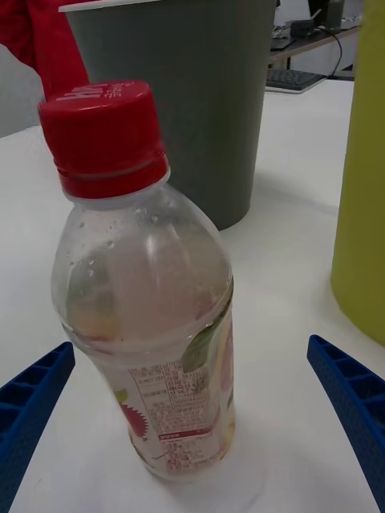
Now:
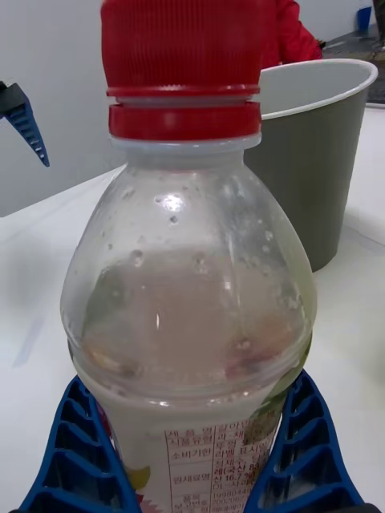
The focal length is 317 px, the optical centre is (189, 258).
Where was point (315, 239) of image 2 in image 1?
[232, 185]
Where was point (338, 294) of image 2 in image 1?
[263, 244]
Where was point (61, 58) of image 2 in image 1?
out of view
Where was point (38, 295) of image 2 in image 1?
out of view
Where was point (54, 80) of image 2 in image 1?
out of view
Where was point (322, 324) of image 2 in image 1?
[256, 275]
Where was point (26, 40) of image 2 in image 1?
out of view
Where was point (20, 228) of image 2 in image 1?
out of view
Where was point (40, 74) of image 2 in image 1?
out of view
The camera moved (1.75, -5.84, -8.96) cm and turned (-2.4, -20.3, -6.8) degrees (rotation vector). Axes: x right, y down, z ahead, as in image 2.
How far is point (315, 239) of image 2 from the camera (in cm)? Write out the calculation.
Match in image 1: (232, 185)
Lens distortion: small
Without the rotation = (232, 185) rotated by (2.4, 20.3, 6.8) degrees = (370, 174)
Shift in y = 174 - 239 = -65 px
Pixels from centre = 174 - 258 = -84 px
Depth = (focal length * move down - pixels from centre * move ahead) / shift = (317 * (-5.84) - (-84) * (-8.96)) / (-65) = (-1851.28 - 752.64) / (-65) = -2603.92 / (-65) = 40.1 cm
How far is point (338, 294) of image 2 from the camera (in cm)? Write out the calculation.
Match in image 1: (263, 244)
Lens distortion: small
Without the rotation = (263, 244) rotated by (2.4, 20.3, 6.8) degrees = (401, 245)
Shift in x = 401 - 338 = 63 px
Pixels from centre = 401 - 189 = 212 px
Depth = (focal length * move right - pixels from centre * move ahead) / shift = (317 * 1.75 - 212 * (-8.96)) / 63 = (554.75 - (-1899.52)) / 63 = 2454.27 / 63 = 39.0 cm
